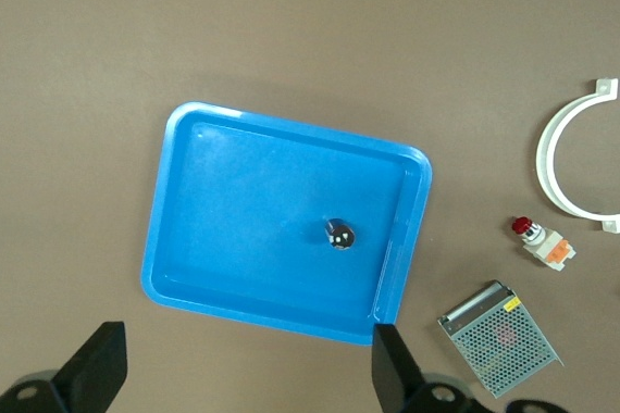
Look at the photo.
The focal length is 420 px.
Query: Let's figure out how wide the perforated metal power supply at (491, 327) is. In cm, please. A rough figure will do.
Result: about 10 cm
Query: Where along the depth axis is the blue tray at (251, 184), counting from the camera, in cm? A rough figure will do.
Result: about 55 cm
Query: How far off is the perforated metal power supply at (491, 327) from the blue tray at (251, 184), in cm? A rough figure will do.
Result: about 36 cm
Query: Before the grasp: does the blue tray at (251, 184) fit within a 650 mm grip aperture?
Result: yes
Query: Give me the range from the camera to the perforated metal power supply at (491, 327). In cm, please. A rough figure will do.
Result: about 54 cm
